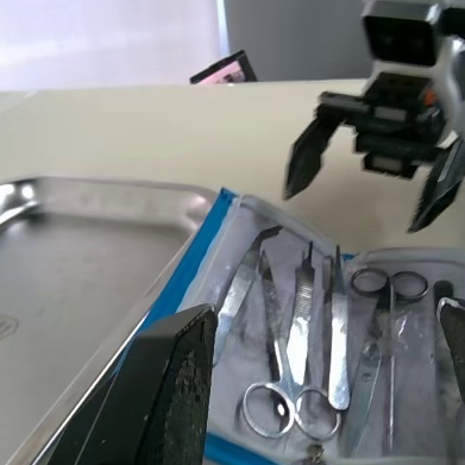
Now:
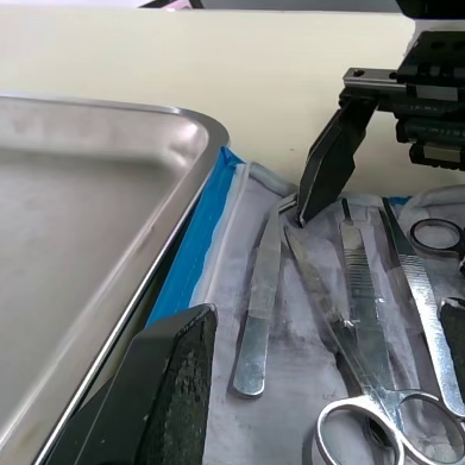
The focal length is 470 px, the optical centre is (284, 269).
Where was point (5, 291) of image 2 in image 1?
[66, 319]
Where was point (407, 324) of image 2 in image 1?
[323, 343]
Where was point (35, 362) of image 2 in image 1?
[81, 364]
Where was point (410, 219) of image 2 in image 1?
[353, 270]
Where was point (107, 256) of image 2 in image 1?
[134, 295]
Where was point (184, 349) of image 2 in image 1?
on the gripper
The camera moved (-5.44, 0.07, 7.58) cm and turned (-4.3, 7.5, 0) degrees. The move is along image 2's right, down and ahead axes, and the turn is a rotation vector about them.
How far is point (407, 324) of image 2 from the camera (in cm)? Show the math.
Match in image 1: (323, 343)
Lens distortion: small
With the camera's turn undone = (323, 343) rotated by (4.3, -7.5, 0) degrees = (261, 307)
Disparity in x = 261 - 407 = -146 px
Pixels from centre = 261 - 284 = -23 px
Depth = (focal length * move right - pixels from centre * move ahead) / disparity = (470 * (-5.44) - (-23) * 7.58) / (-146) = (-2556.8 - (-174.34)) / (-146) = -2382.46 / (-146) = 16.3 cm
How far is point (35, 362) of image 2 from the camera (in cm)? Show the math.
Match in image 1: (81, 364)
Lens distortion: small
With the camera's turn undone = (81, 364) rotated by (4.3, -7.5, 0) degrees = (6, 333)
Disparity in x = 6 - 35 = -29 px
Pixels from centre = 6 - 284 = -278 px
Depth = (focal length * move right - pixels from centre * move ahead) / disparity = (470 * (-5.44) - (-278) * 7.58) / (-29) = (-2556.8 - (-2107.24)) / (-29) = -449.56 / (-29) = 15.5 cm
